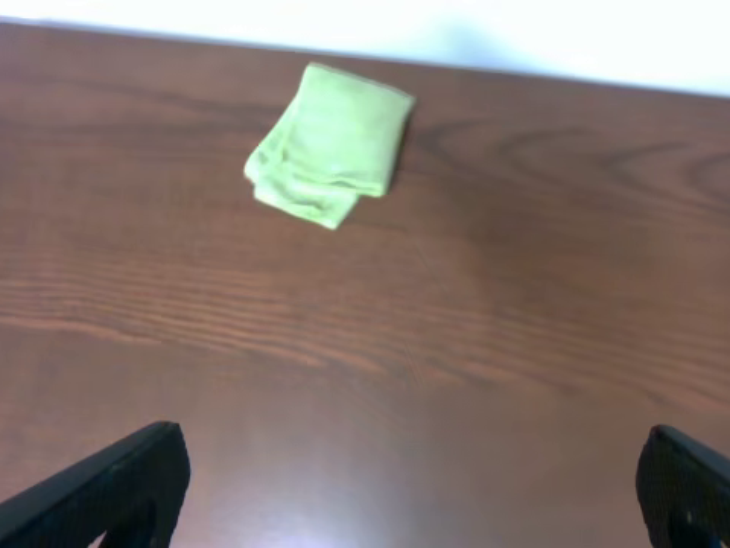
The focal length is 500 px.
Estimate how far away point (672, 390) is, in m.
0.471
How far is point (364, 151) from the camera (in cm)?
51.2
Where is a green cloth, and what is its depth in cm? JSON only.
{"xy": [321, 160], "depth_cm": 51.5}
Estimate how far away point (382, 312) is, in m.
0.491
